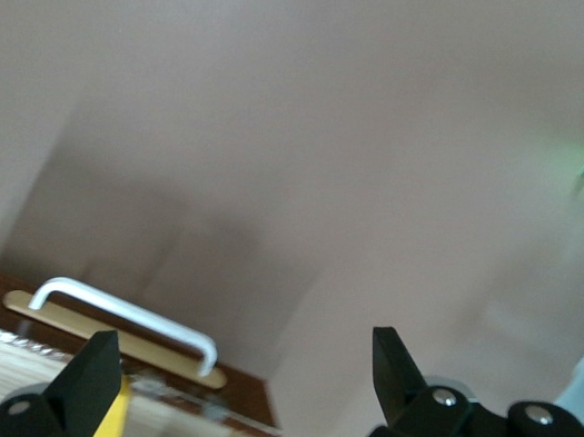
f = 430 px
For horizontal centring in the image, the white handle at (66, 285) has to move to the right.
Shifting the white handle at (66, 285) onto where the yellow block at (110, 429) is means going, along the camera's axes, 3.1 cm right, 12.9 cm down and 1.4 cm forward.
